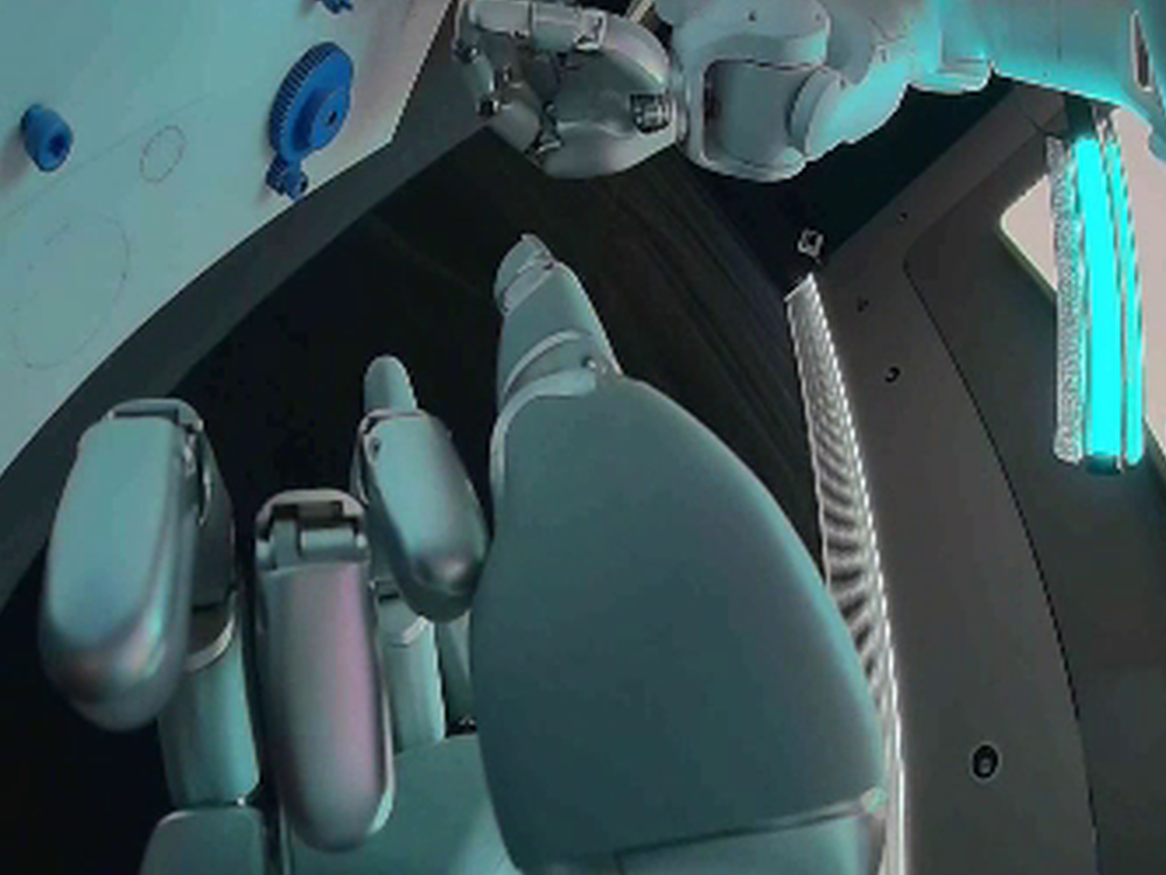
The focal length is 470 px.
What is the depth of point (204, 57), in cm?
14.3
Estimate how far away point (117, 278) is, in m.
0.17
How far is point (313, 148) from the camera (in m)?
0.24
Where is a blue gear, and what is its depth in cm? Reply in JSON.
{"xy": [306, 113], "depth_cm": 22.2}
